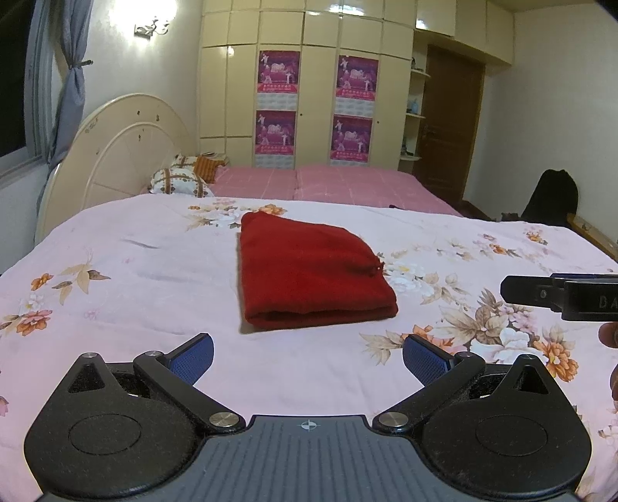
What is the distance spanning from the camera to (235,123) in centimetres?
251.0

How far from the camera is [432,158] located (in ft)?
10.598

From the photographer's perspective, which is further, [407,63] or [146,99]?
[407,63]

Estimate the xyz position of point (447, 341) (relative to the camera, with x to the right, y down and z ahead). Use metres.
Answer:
(0.198, 0.101, 0.369)

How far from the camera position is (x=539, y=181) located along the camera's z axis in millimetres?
2006

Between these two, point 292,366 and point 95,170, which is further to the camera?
point 95,170

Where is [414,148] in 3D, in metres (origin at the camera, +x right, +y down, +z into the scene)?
(1.296, -1.504, 3.159)

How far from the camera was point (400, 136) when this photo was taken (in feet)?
8.752

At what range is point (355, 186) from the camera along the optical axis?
1.764m

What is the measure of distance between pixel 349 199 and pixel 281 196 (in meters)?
0.435

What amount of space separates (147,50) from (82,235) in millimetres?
1646

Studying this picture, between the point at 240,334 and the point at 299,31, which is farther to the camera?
the point at 299,31

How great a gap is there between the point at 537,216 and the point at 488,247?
2.221 m

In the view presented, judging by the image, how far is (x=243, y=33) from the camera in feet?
6.526

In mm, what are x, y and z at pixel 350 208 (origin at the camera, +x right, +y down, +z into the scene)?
(115, -173, 782)

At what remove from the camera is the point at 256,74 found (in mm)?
2248

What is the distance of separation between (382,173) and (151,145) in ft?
5.705

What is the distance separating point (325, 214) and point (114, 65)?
153.6 centimetres

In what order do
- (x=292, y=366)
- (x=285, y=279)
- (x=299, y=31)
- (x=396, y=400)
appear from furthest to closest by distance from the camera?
(x=299, y=31)
(x=285, y=279)
(x=292, y=366)
(x=396, y=400)

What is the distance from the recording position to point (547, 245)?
702mm

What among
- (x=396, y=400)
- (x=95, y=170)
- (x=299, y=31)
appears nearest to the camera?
(x=396, y=400)

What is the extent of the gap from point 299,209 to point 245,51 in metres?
2.415

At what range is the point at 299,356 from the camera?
1.140 ft
